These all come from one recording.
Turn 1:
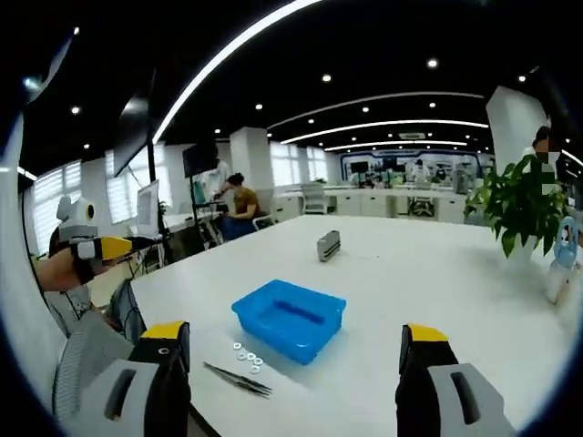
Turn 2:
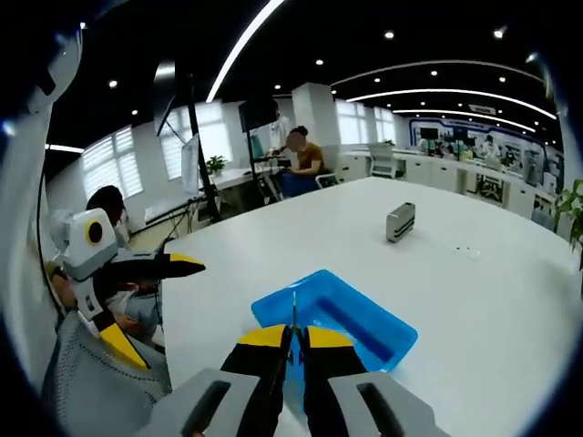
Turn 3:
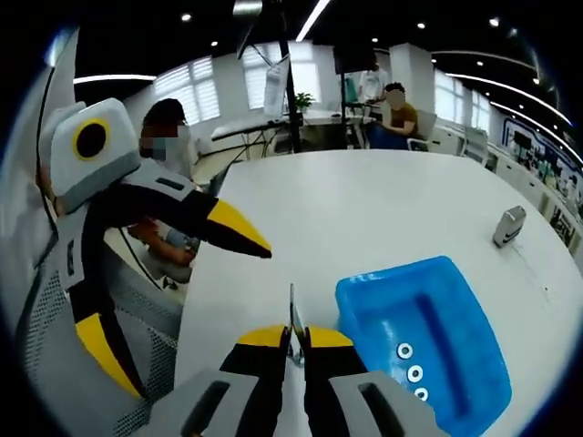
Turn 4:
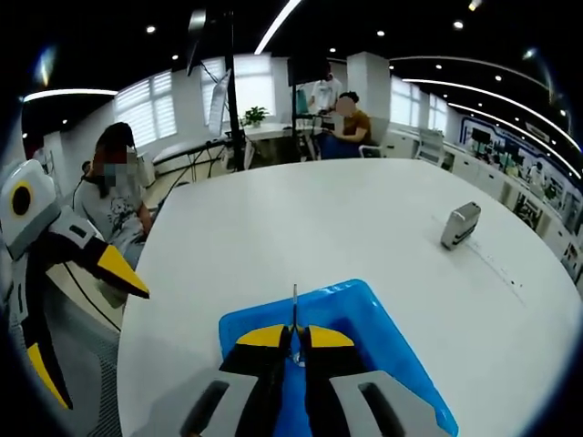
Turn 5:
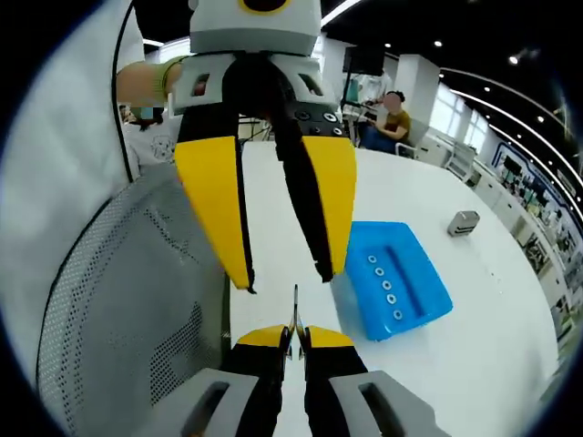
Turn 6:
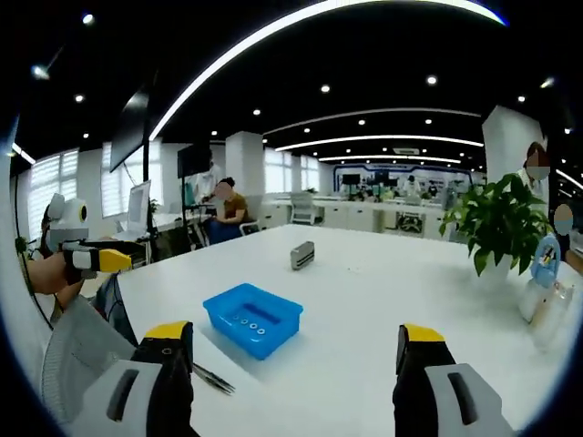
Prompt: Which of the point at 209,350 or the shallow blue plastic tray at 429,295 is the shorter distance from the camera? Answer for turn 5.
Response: Looks like the point at 209,350.

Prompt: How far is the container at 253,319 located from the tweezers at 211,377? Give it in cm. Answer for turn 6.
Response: 16.6 cm

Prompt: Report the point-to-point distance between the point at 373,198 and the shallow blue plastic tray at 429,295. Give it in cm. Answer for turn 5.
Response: approx 27.8 cm

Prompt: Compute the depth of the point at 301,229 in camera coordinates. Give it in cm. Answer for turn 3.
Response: It's 27.8 cm away.

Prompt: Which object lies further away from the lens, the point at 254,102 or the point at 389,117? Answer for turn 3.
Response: The point at 254,102 is the farther one.

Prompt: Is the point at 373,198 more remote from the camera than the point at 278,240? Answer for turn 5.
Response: Yes.

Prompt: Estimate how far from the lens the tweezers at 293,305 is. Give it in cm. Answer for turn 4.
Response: I'd estimate 13.2 cm.

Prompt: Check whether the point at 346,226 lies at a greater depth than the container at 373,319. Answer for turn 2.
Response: Yes.

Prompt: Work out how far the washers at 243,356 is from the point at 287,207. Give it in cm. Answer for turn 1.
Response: It comes to 319.5 cm.

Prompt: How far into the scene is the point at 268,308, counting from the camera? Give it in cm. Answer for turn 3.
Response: Depth: 18.4 cm.

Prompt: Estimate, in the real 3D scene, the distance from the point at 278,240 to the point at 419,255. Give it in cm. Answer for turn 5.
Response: They're about 22.4 cm apart.

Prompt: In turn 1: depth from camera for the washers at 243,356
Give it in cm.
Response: Looks like 25.3 cm.

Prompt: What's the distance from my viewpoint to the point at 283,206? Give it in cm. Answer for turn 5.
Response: Roughly 37.0 cm from the viewpoint.

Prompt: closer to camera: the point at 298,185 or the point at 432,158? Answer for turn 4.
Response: The point at 298,185 is nearer.

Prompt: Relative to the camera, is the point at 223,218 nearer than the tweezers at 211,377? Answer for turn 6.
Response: No.

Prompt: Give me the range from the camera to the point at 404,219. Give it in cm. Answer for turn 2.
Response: Maybe 39.3 cm.

